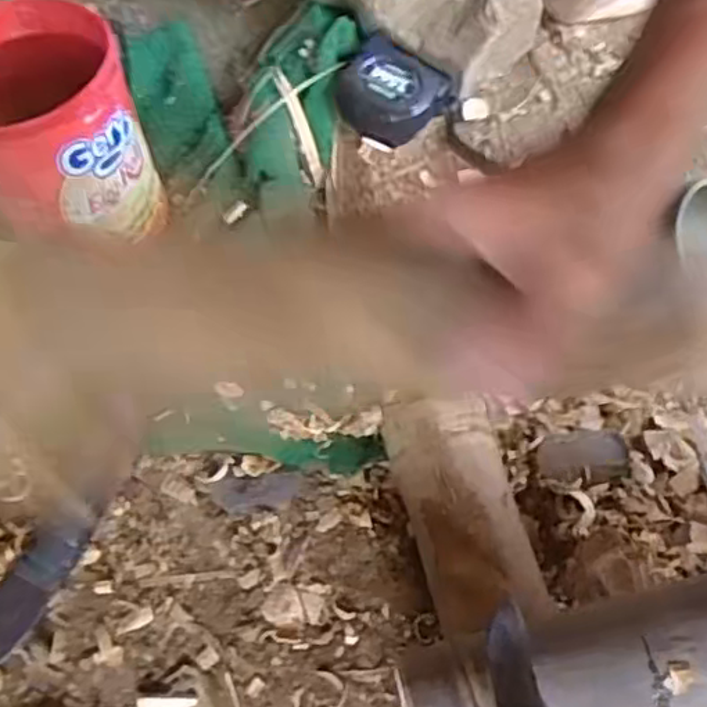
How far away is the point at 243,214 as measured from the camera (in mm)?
654

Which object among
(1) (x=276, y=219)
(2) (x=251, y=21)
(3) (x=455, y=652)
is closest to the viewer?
(3) (x=455, y=652)

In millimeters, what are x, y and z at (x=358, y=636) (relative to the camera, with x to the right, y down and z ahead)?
(3, 180, 504)

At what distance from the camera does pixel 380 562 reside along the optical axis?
0.52 m

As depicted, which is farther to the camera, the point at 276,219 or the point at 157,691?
the point at 276,219

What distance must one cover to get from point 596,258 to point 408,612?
29.6cm

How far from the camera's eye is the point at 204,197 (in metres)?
0.67

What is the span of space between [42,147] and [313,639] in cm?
36.6

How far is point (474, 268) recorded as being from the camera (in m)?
0.29

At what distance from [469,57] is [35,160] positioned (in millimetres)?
364

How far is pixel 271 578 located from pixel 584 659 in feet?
0.69

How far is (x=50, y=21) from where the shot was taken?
0.60 metres

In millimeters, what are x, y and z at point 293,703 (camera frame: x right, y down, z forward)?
(-37, 216, 487)

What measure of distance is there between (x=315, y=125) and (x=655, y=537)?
429mm

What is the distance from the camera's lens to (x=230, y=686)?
49.3 cm

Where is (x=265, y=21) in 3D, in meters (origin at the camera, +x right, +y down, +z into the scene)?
(-0.086, -0.323, 0.817)

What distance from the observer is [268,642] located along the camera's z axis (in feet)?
1.66

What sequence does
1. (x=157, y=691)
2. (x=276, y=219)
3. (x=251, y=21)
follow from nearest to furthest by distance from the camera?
(x=157, y=691) → (x=276, y=219) → (x=251, y=21)

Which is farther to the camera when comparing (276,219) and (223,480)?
(276,219)

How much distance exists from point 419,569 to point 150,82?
507 millimetres

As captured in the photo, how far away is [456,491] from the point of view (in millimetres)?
507

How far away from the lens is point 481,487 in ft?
1.66

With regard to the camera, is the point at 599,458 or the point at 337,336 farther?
the point at 599,458
